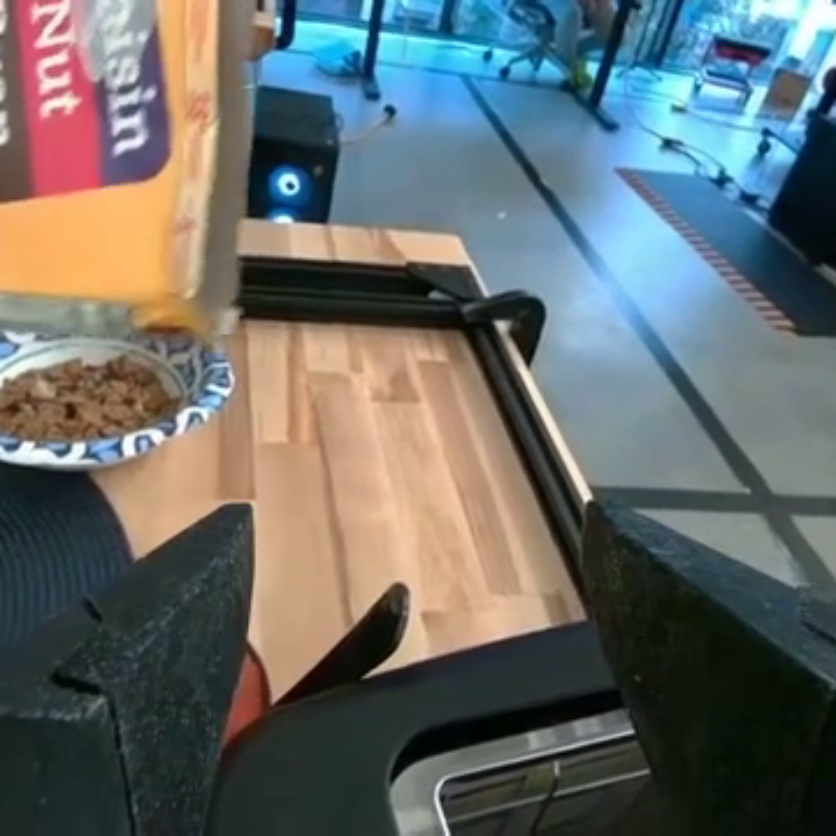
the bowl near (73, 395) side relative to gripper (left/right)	Left
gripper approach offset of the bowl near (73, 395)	37.1 cm
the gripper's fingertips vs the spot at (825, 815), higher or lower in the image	Higher
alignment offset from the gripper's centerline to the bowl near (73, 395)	20.0 cm left, then 10.7 cm down
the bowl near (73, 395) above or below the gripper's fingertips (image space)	Above
